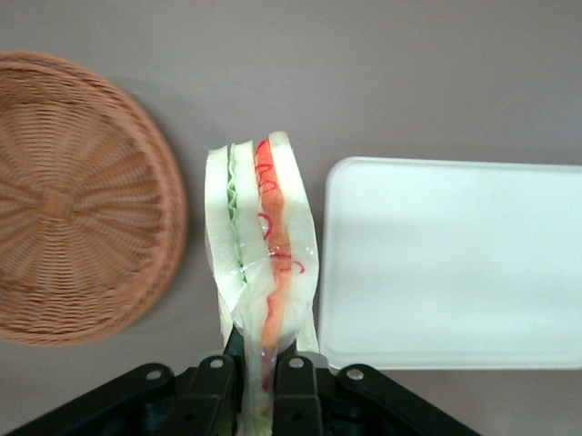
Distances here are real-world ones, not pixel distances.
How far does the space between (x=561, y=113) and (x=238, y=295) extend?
1.495 ft

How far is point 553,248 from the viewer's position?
441mm

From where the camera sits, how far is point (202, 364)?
0.12m

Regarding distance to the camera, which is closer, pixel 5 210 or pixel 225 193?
pixel 225 193

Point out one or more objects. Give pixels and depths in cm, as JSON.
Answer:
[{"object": "sandwich", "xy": [261, 263], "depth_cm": 16.1}]

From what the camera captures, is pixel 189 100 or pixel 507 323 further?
pixel 507 323

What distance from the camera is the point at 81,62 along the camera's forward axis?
1.220 ft

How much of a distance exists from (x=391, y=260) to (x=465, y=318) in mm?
128

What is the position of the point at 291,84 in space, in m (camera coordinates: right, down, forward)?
(-0.002, -0.153, 0.389)

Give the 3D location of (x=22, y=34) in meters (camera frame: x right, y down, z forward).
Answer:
(-0.280, -0.194, 0.364)

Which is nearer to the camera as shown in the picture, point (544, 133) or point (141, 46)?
point (141, 46)

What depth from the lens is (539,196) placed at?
428 millimetres

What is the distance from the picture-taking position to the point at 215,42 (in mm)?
376

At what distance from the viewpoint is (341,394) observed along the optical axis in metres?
0.11

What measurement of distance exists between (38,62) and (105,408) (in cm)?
34.9

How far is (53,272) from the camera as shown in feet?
1.31

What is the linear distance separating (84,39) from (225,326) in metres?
0.37

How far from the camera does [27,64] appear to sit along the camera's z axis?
0.32 m
